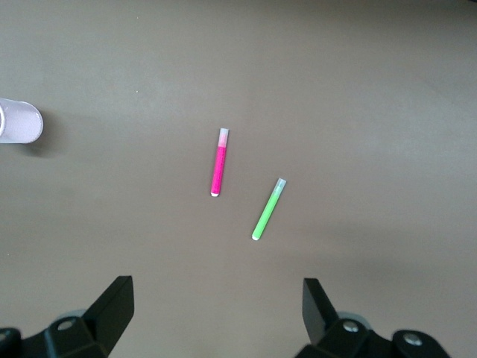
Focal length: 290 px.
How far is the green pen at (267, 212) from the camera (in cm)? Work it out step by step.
Physical span: about 13.3 cm
Edge pixels: (254, 240), (283, 179)
Span in the image = sqrt((283 - 254)^2 + (240 - 179)^2) = 68 px
Distance = focal length * physical span / span in the image = 290 * 13.3 / 68 = 56.7 cm
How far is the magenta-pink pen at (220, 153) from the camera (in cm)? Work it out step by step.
Physical span: about 13.2 cm
Edge pixels: (214, 196), (225, 128)
Span in the image = sqrt((225 - 214)^2 + (196 - 128)^2) = 69 px
Distance = focal length * physical span / span in the image = 290 * 13.2 / 69 = 55.5 cm
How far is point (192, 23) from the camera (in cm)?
53.5
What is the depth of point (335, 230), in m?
0.57
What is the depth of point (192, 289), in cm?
59.7
